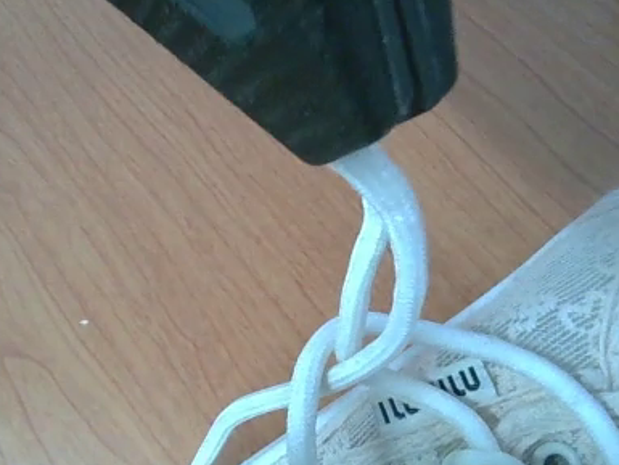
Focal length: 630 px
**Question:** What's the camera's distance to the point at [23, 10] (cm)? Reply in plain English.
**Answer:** The point at [23, 10] is at a depth of 28.5 cm.

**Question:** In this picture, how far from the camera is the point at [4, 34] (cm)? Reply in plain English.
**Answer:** In camera coordinates, the point at [4, 34] has a depth of 27.9 cm.

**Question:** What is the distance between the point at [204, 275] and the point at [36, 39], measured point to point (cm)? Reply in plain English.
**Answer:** In the real scene, the point at [204, 275] and the point at [36, 39] are separated by 14.4 cm, point to point.

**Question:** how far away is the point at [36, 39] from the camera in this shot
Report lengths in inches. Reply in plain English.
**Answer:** Measured from the camera, the point at [36, 39] is 10.8 in away.

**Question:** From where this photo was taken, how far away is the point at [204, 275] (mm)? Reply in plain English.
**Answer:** The camera is separated from the point at [204, 275] by 210 mm.

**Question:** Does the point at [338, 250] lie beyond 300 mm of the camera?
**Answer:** nope

